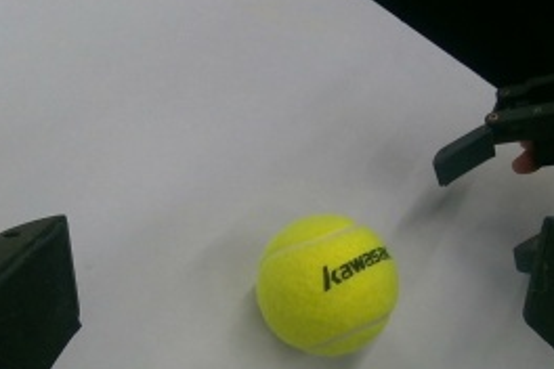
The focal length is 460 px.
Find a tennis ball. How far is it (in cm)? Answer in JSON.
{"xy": [328, 288], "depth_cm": 18.7}
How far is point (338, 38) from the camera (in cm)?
40.3
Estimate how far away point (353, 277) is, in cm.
18.8
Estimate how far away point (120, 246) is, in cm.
23.6
